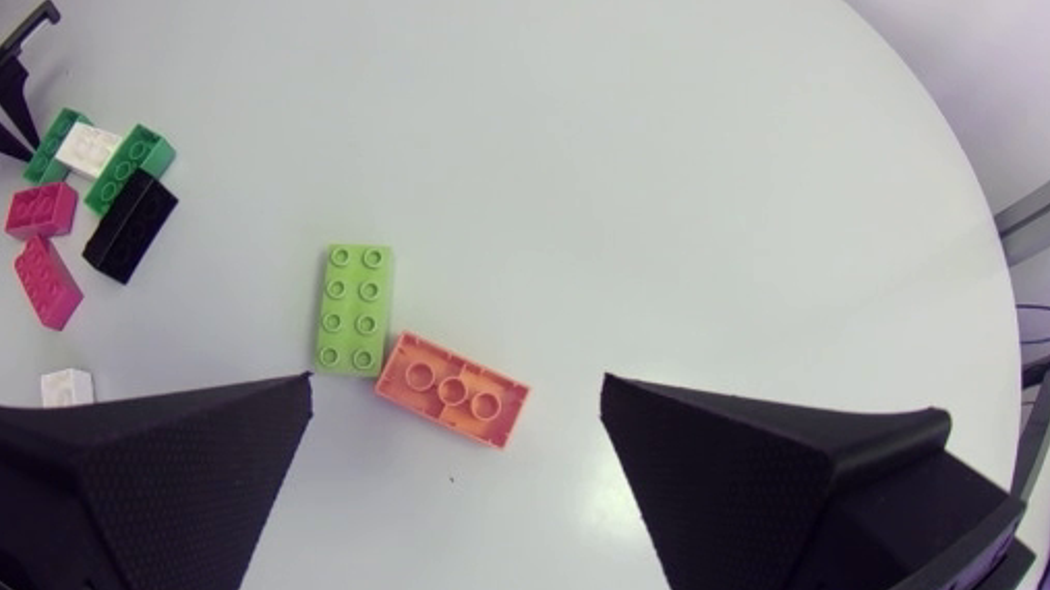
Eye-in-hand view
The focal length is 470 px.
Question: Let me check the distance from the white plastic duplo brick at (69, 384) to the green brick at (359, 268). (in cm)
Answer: Around 18.6 cm.

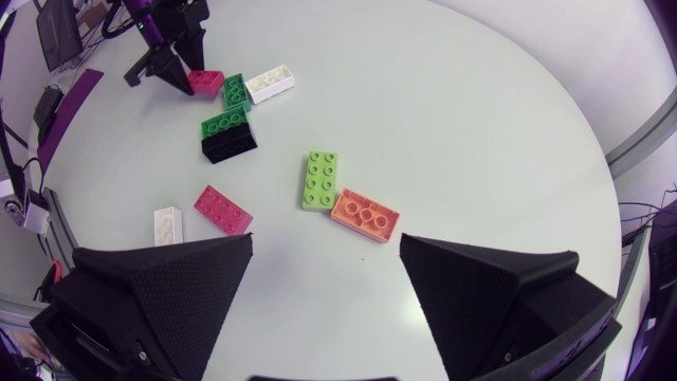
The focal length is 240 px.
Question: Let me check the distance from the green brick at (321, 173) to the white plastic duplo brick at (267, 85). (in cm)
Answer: Around 15.6 cm.

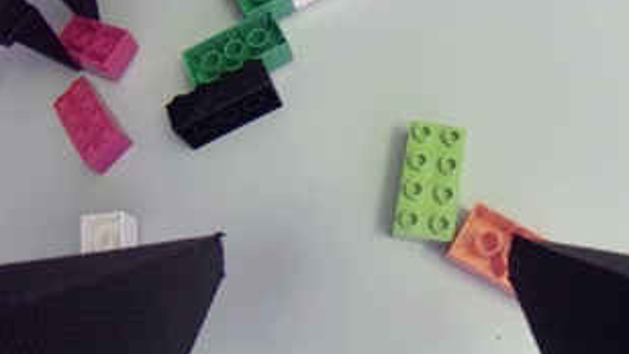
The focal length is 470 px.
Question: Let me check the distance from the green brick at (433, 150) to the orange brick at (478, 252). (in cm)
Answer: Around 5.9 cm.

